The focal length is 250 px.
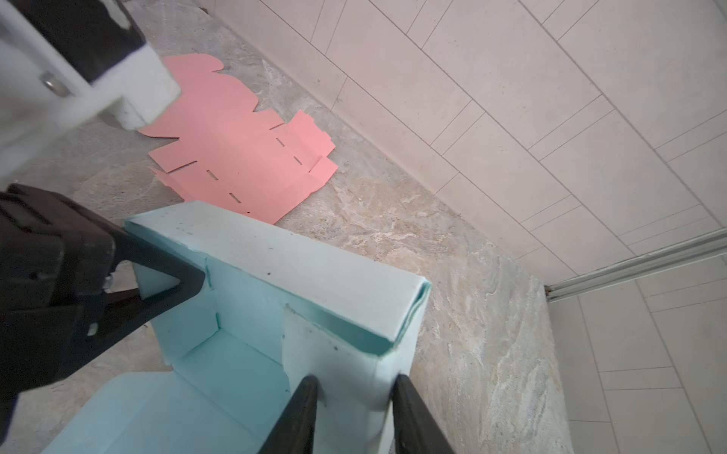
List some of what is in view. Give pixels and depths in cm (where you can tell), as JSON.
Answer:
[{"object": "light blue paper box", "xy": [252, 354]}, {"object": "flat pink box blank", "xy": [243, 165], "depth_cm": 40.9}]

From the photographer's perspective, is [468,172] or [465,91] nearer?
[465,91]

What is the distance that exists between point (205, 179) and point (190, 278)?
25.3cm

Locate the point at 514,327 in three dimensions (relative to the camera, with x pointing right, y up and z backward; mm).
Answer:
(377, -178, -584)

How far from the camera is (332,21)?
504 mm

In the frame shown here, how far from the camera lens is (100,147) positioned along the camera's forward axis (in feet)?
1.046

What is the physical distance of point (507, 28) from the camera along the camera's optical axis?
43.3 cm

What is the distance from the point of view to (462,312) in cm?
51.7

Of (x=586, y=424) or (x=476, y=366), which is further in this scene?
(x=586, y=424)

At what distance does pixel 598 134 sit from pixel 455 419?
0.558 meters

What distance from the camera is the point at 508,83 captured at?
19.02 inches

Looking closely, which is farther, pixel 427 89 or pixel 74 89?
pixel 427 89

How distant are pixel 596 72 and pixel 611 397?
0.612 m

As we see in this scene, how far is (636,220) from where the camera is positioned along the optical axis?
22.45 inches

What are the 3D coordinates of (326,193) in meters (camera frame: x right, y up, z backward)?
(-0.044, 0.087, -0.473)

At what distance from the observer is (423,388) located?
15.74 inches

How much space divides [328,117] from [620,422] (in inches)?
33.76

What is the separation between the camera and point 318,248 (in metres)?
0.121
